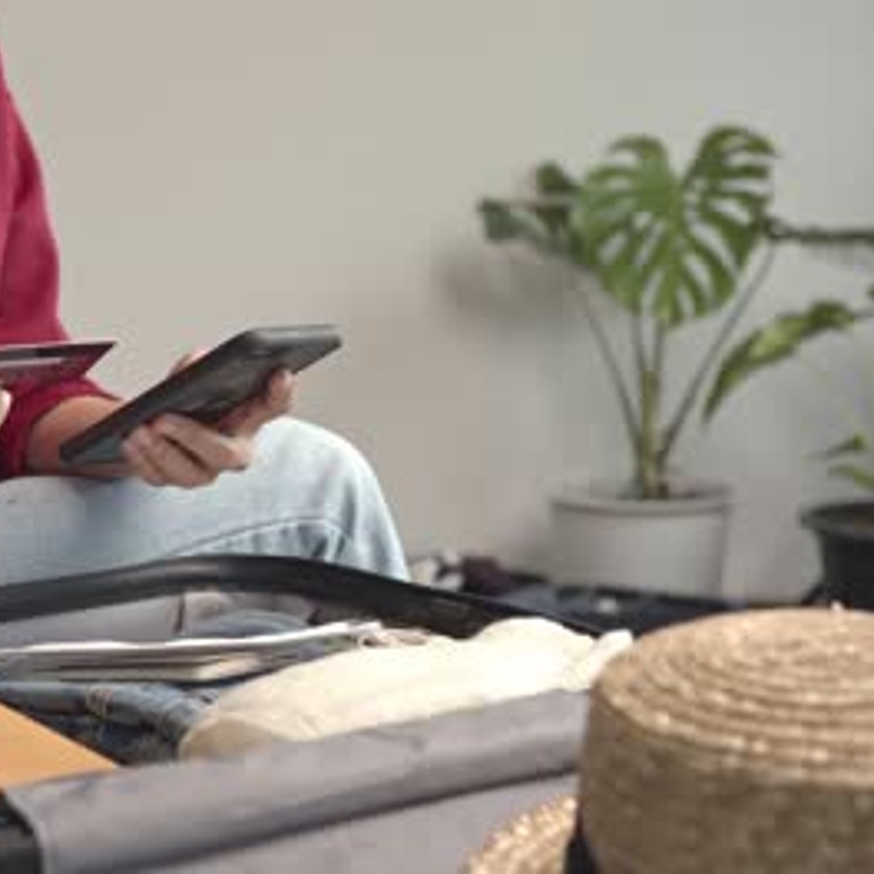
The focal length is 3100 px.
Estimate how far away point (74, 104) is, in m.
2.754
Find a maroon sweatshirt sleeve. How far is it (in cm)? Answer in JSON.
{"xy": [28, 309], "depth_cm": 194.2}
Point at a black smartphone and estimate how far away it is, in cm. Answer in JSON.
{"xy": [206, 385], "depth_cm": 166.3}
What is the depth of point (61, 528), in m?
1.750
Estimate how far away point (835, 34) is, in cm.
331.6
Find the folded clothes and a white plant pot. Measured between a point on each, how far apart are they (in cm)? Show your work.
Folded clothes: at (402, 686), depth: about 140.7 cm
White plant pot: at (640, 541), depth: about 306.4 cm
Difference in the image plane: about 34.5 cm
Depth difference = 306.4 - 140.7 = 165.7 cm
Distance = sqrt(difference in the image plane^2 + depth difference^2) = sqrt(34.5^2 + 165.7^2) = 169.3 cm
